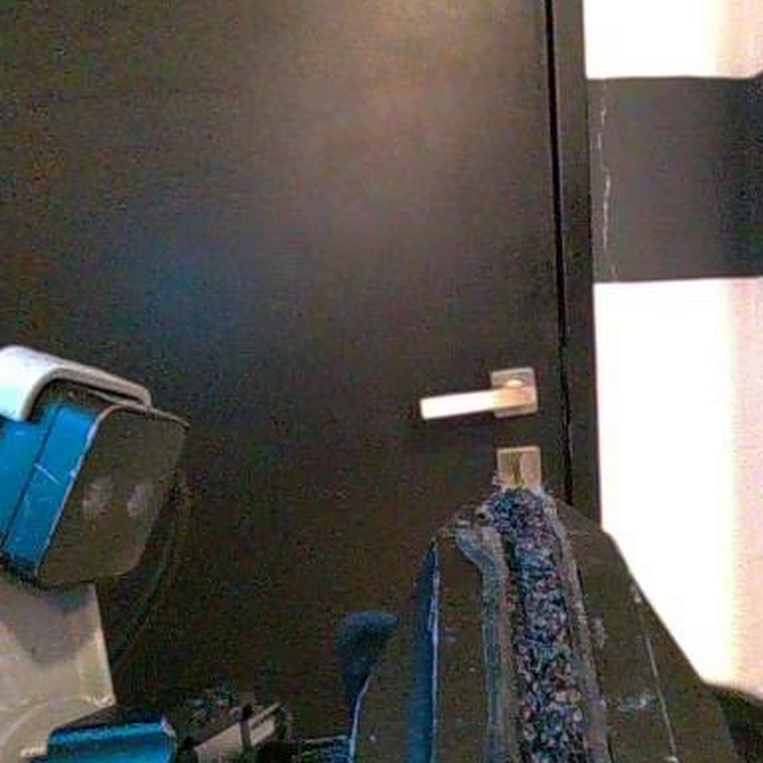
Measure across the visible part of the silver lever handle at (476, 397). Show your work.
Physical span ≈ 13.0 cm
Edges: (419, 405), (535, 389)
Apparent span = √((535 − 419)² + (405 − 389)²) = 117 px
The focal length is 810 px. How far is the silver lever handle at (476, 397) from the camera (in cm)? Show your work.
Depth = focal length × physical span / apparent span = 810 × 13.0 / 117 = 90.0 cm
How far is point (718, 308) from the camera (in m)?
0.932
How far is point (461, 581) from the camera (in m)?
0.087
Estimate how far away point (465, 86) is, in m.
0.861
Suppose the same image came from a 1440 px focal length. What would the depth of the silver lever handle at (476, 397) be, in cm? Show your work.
Depth = focal length × physical span / apparent span = 1440 × 13.0 / 117 = 160.0 cm
